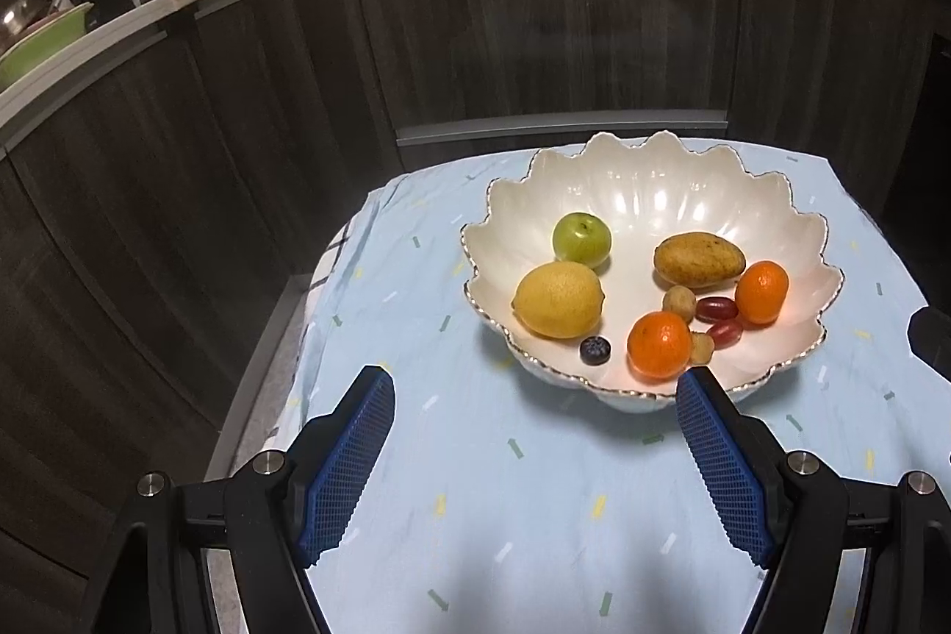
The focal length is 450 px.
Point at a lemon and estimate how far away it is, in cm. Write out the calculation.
Location: (558, 299)
Edge pixels: (513, 300), (603, 300)
Apparent size = 603 - 513 = 90 px
Actual size ≈ 6.3 cm
Distance = focal length * actual size / apparent size = 450 * 6.3 / 90 = 31.5 cm
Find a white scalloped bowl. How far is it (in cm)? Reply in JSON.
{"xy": [652, 190], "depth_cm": 41.6}
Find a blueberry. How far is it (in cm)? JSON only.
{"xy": [595, 349], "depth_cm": 30.6}
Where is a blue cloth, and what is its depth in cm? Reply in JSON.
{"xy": [533, 549], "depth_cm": 22.2}
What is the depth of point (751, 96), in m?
0.68
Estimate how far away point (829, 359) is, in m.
0.29
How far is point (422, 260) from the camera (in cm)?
41.0
